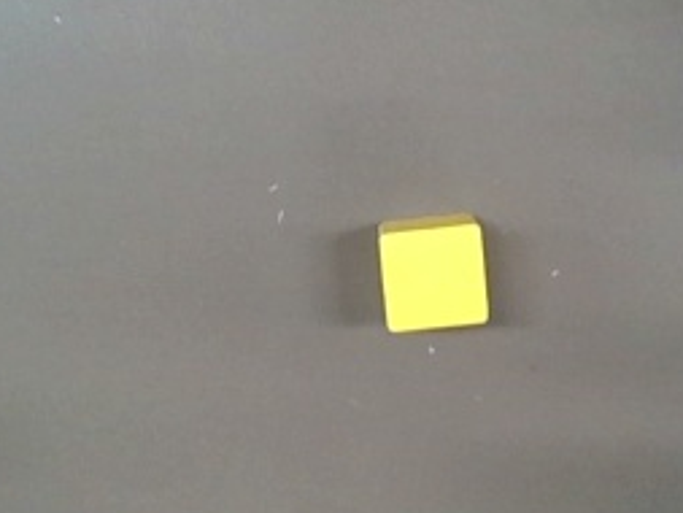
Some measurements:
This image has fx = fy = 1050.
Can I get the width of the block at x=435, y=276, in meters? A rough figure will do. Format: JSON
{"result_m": 0.05}
